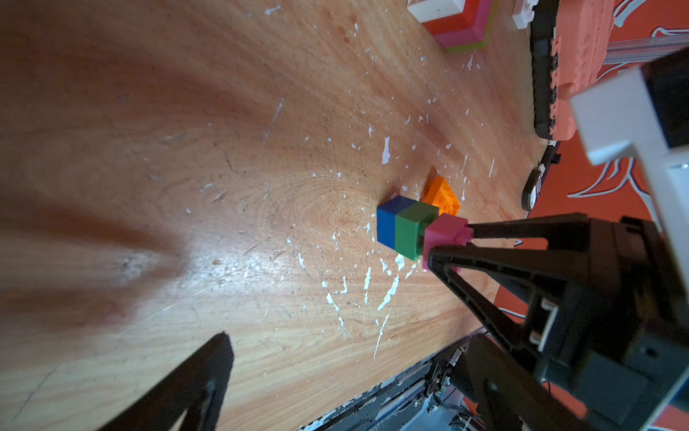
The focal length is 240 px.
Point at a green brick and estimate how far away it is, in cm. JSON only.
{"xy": [417, 216], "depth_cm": 18.1}
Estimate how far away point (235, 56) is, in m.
0.104
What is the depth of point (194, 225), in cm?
11.0
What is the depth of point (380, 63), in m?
0.160
